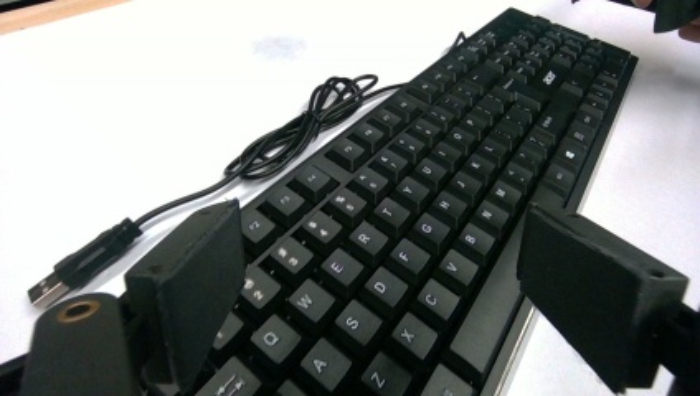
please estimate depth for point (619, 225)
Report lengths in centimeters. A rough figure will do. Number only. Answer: 21
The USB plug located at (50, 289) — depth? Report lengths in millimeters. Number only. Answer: 144
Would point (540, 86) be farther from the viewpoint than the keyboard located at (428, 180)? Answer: Yes.
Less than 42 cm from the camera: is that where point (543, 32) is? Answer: Yes.
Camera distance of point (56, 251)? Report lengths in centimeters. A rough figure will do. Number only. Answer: 16
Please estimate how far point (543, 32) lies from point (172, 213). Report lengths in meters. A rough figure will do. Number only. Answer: 0.35
